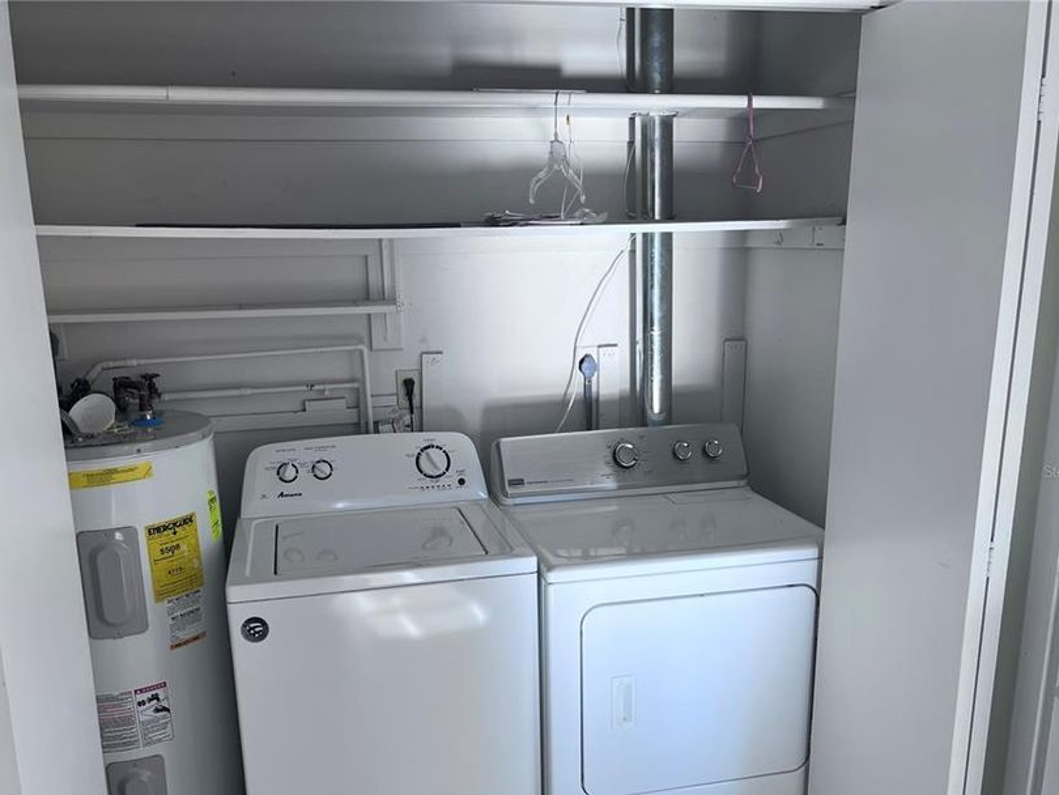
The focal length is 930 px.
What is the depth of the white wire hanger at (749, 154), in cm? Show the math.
Edge pixels: (747, 95), (747, 191)
Real size: about 27.8 cm
Size in pixels = 191 - 95 = 96 px
Distance = focal length * real size / size in pixels = 930 * 27.8 / 96 = 269.3 cm
